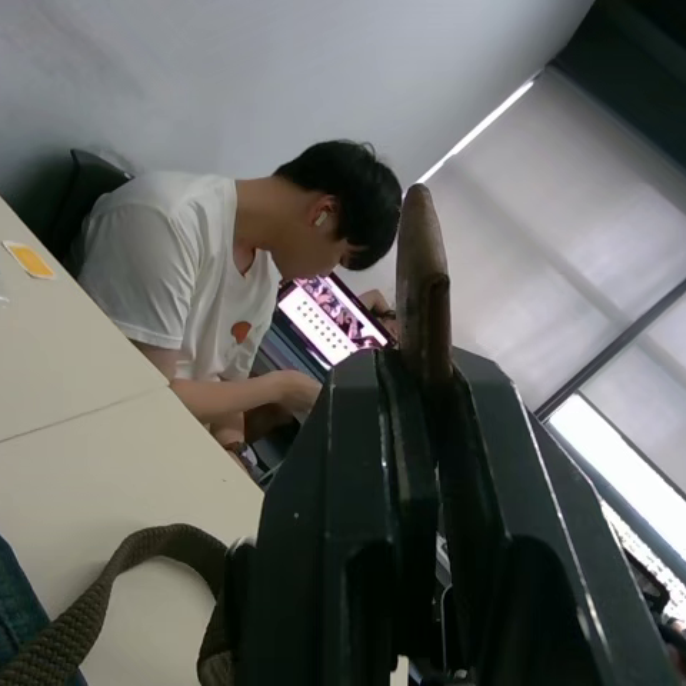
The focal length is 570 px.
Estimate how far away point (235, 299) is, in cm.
96.1
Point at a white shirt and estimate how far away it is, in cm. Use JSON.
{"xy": [160, 272], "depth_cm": 76.1}
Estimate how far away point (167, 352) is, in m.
0.778
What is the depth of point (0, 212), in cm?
56.9
